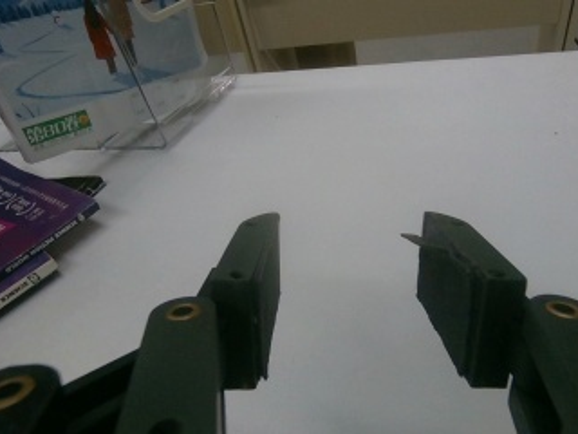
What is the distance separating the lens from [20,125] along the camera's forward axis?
28.4 centimetres

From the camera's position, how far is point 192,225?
0.854 ft

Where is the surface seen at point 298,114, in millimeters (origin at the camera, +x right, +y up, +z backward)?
(9, 90, -348)

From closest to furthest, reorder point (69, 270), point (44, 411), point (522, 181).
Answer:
point (44, 411)
point (522, 181)
point (69, 270)

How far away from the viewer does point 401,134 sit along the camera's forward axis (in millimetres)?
286

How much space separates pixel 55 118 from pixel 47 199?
0.195 feet

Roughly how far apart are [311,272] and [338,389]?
0.212ft

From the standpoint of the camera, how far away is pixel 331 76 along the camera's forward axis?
40.0cm

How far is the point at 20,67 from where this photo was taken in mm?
268

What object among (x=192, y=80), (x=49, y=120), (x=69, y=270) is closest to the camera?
(x=69, y=270)

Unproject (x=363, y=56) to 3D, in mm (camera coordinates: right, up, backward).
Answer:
(428, 909, -2205)

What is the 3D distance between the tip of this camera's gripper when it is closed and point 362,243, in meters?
0.10

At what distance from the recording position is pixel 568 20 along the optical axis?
49.40 inches

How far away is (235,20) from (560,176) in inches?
66.13

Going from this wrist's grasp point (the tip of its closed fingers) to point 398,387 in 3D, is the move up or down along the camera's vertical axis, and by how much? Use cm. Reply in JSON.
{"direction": "down", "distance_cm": 6.0}

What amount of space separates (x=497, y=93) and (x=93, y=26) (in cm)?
30.9

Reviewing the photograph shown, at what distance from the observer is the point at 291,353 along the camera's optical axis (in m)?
0.17

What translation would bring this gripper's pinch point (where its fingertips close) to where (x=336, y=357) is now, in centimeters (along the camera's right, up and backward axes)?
(0.4, -5.3, -5.4)

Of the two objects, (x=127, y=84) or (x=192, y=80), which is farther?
(x=192, y=80)

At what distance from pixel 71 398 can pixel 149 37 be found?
0.33 m

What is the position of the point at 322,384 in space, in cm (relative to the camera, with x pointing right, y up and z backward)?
(1.4, -6.8, -15.8)

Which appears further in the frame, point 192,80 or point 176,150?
point 192,80

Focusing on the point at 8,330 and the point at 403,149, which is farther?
the point at 403,149

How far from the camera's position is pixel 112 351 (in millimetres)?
197

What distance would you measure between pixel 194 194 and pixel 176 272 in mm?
75

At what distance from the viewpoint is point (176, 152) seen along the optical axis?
1.126ft

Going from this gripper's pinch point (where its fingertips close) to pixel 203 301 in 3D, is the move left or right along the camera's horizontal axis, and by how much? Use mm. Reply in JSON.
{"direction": "left", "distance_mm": 32}
